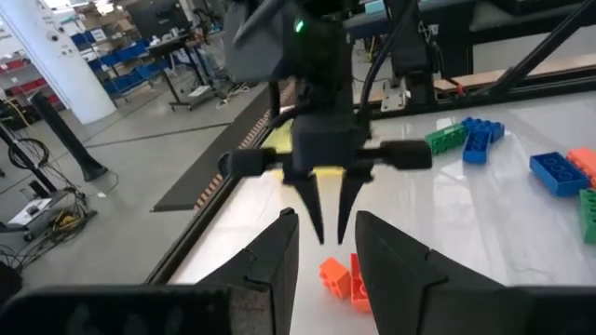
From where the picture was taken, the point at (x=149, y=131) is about 4153mm away.
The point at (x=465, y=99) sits 592mm from the camera.
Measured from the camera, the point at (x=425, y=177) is 466mm away.
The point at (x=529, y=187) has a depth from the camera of 388mm.
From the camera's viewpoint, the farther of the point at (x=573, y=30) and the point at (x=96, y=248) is the point at (x=96, y=248).
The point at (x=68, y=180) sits 3047mm from the camera.
